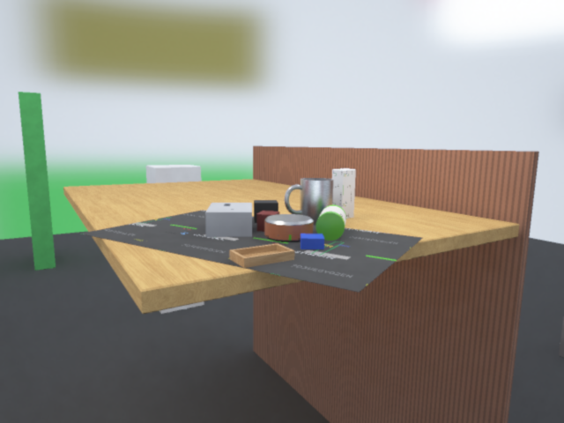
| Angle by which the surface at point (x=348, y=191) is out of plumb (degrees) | 0 |
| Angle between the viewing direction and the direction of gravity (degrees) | 80 |
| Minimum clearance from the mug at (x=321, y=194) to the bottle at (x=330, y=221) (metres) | 0.01 |
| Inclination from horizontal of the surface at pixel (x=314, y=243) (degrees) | 89 |
